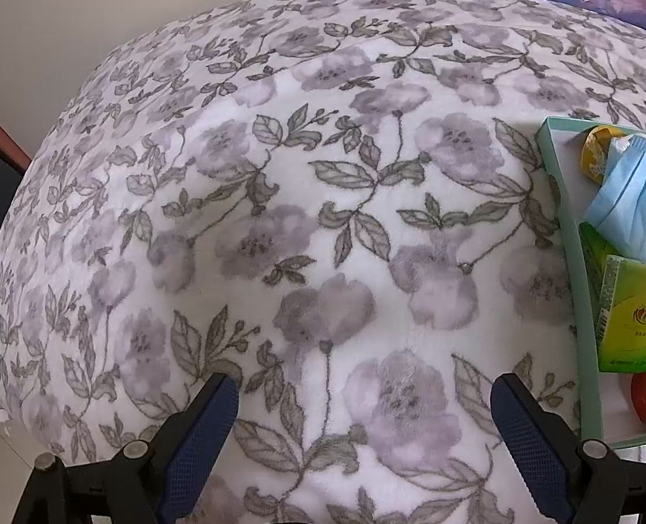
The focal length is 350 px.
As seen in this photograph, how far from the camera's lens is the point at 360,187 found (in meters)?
0.25

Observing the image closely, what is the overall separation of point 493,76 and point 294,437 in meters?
0.34

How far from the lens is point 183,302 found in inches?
9.95

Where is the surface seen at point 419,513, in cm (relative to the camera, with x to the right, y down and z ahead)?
(5.2, 14.4, 15.8)

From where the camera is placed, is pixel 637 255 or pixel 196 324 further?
pixel 196 324

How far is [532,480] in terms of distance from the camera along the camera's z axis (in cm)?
6.6

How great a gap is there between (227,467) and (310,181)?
21.3 centimetres

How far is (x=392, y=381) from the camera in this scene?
0.20 m

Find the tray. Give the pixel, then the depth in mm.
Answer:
(552, 157), 200 mm

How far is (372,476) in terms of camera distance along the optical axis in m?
0.17

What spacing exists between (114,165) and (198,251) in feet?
0.63

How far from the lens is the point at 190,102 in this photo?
364 mm

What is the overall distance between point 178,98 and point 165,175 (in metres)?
0.13

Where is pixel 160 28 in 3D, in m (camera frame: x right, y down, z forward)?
(-0.336, -0.465, 0.533)

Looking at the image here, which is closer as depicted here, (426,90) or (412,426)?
(412,426)

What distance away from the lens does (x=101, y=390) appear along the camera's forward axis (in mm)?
242

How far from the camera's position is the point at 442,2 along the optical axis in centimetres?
34.9

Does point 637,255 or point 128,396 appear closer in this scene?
point 637,255
